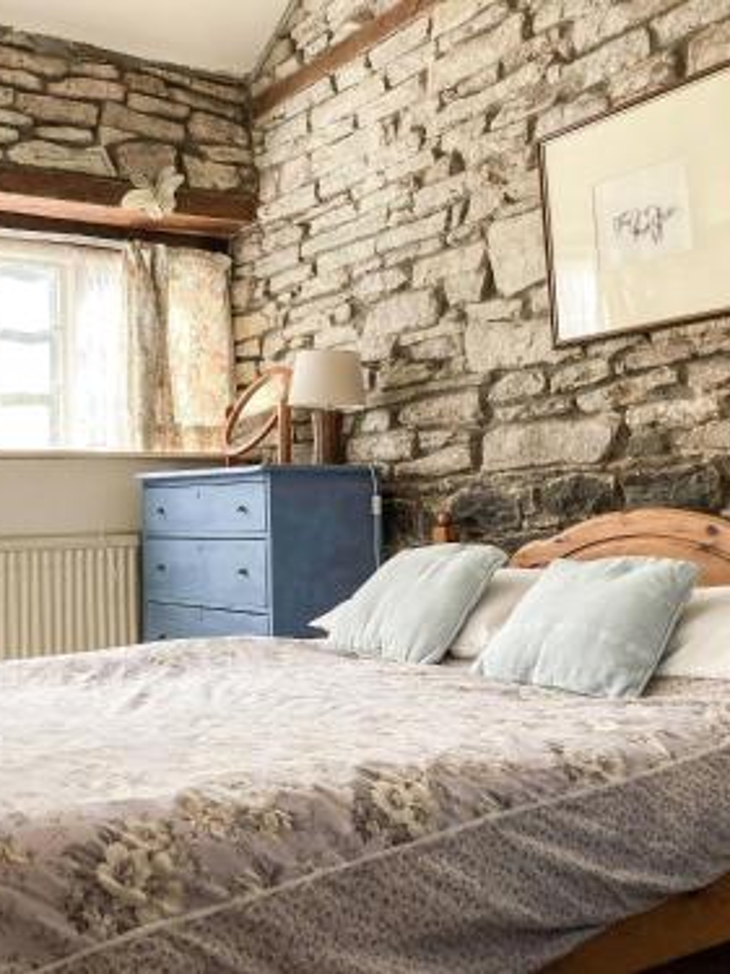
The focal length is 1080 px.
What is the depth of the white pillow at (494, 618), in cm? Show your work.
Opposite edges: (522, 568), (452, 659)
Real span ≈ 29.3 cm
Span in the image = √((522 - 452)² + (659 - 568)²) = 115 px
Distance from the camera = focal length × real span / span in the image = 1080 × 29.3 / 115 = 275.2 cm
